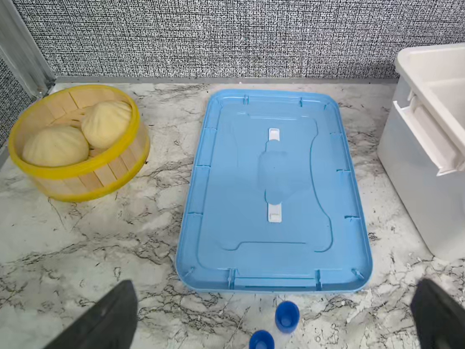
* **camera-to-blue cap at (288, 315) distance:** 19 cm
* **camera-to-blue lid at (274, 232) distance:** 38 cm
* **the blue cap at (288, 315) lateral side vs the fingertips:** right
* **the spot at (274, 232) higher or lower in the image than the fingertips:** higher
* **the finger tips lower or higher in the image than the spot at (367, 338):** higher
